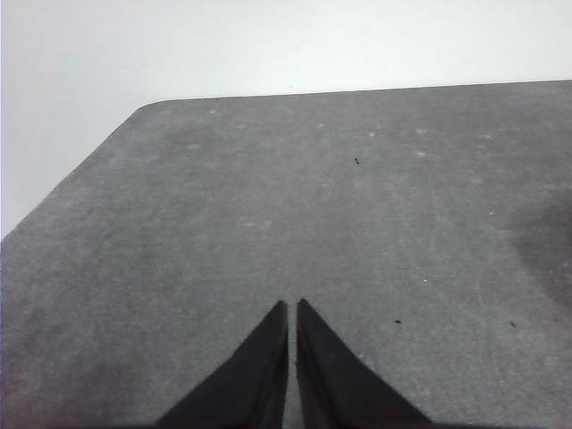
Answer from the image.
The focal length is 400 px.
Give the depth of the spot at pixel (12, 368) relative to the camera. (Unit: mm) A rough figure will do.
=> About 256 millimeters from the camera.
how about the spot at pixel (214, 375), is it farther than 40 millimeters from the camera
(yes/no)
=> Yes
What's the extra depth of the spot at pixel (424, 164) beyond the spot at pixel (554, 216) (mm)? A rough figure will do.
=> Approximately 100 millimeters.
